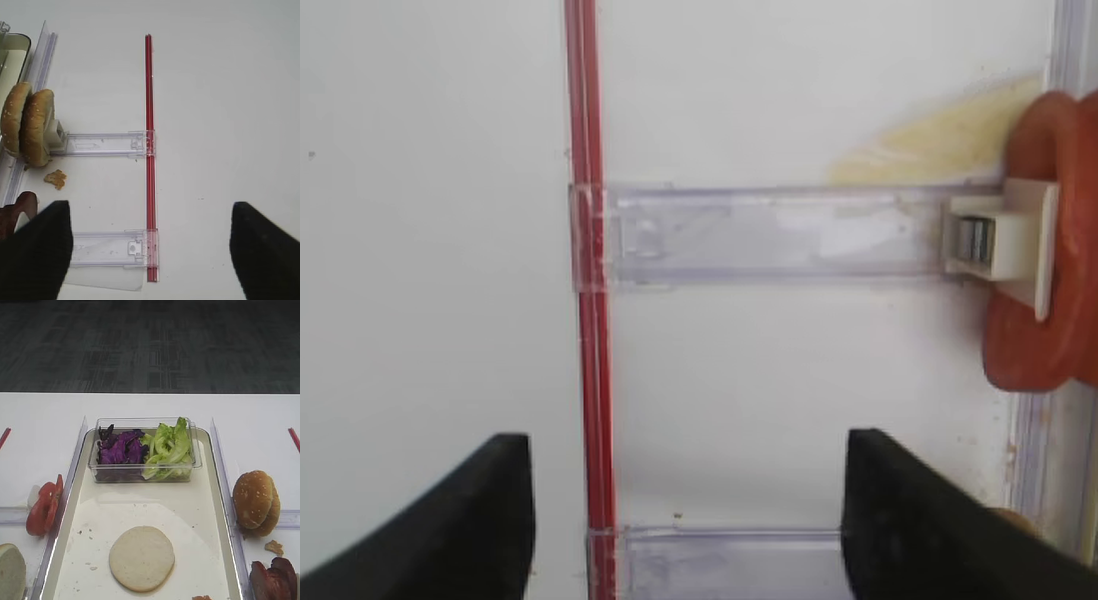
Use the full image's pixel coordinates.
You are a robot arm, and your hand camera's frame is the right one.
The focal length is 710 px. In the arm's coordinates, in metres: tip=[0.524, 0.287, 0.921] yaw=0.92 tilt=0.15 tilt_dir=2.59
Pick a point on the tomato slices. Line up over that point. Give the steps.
Tomato slices: at (1071, 241)
Where the gripper would land: (689, 301)
Gap right in the picture: about 0.110 m
Gap up in the picture: about 0.029 m
Picture right, in the arm's axes = (cos(yaw), sin(yaw)) = (cos(0.92), sin(0.92)) = (0.606, 0.796)
Picture up, in the arm's axes = (-sin(yaw), cos(yaw)) = (-0.796, 0.606)
Move = gap right * picture right + gap up * picture up = 0.110 * (0.606, 0.796) + 0.029 * (-0.796, 0.606) = (0.044, 0.105) m
New position = tip + move = (0.524, 0.287) + (0.044, 0.105) = (0.568, 0.392) m
Distance to move = sqrt(0.044^2 + 0.105^2) = 0.114 m
Lined up already (within 0.02 m)? 0.114 >= 0.02, so no
